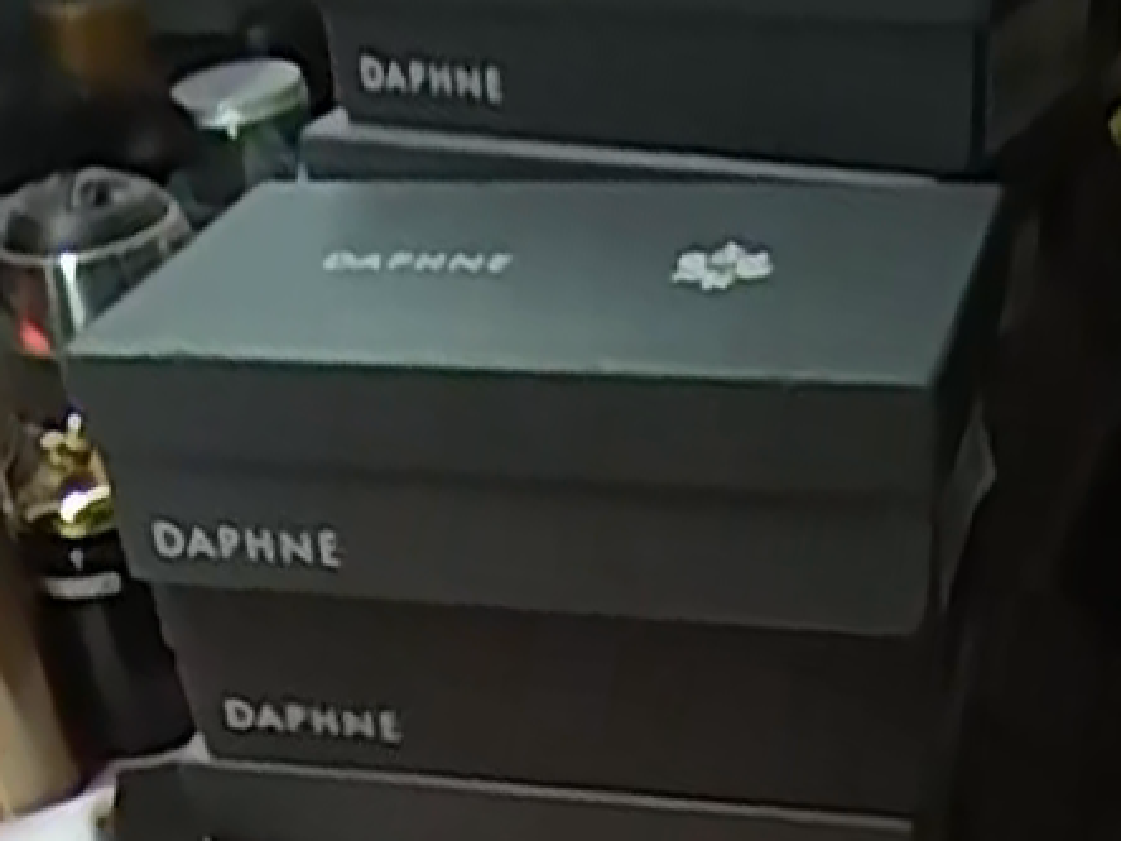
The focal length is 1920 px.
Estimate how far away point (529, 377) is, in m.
0.65
